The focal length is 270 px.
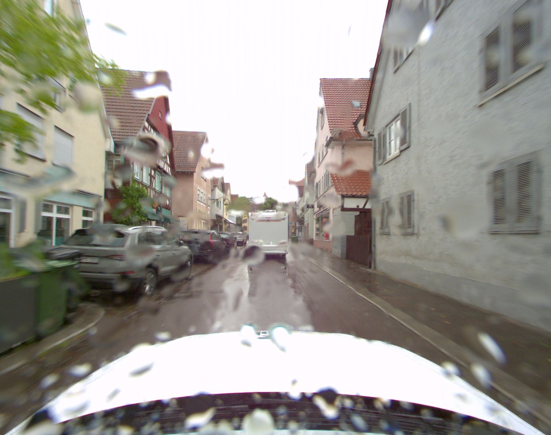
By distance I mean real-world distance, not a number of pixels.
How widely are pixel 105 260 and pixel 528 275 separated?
24.6 ft

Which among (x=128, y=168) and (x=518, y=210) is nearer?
(x=518, y=210)

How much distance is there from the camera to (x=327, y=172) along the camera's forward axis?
20.6m

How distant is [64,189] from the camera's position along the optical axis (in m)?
10.0

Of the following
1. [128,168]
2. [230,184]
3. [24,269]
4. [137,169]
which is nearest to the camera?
[24,269]

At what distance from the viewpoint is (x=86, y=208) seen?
38.6 ft

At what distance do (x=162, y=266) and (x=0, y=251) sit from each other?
111 inches

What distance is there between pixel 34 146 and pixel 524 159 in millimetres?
6785

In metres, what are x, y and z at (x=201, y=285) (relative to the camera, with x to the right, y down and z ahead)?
(-2.13, 1.93, 7.44)

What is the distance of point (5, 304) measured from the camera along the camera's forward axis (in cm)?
297

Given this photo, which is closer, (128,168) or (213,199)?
(128,168)

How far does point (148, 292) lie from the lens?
5.38 metres

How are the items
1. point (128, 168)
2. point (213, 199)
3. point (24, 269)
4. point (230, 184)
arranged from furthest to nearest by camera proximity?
1. point (230, 184)
2. point (213, 199)
3. point (128, 168)
4. point (24, 269)

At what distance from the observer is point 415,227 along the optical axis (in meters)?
7.57

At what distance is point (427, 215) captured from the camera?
705cm

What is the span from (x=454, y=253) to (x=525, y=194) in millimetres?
1875

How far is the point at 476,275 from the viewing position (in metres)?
5.41

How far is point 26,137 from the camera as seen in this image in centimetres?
290

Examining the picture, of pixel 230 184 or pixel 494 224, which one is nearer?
pixel 494 224

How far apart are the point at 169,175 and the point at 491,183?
70.3 ft

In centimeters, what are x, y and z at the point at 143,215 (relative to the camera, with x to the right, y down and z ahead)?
(-736, -10, 1449)

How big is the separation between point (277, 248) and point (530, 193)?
11.1 m

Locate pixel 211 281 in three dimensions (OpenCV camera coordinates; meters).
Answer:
(-1.98, 1.95, 7.96)
